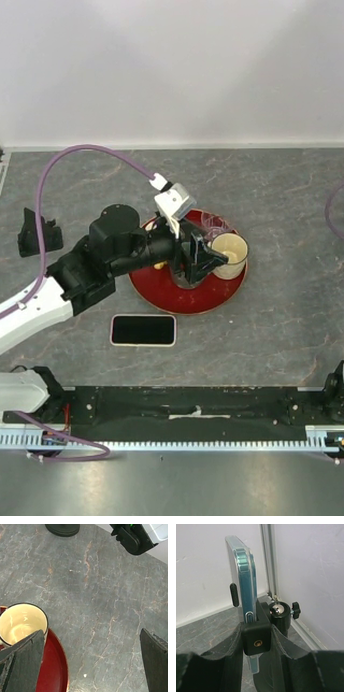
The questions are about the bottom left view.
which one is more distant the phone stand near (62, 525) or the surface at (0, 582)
the phone stand near (62, 525)
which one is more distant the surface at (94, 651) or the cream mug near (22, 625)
the surface at (94, 651)
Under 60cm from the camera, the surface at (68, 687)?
yes
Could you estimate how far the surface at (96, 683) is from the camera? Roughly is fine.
42cm
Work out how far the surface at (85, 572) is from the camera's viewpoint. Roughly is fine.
57cm
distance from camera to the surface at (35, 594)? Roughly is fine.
50cm
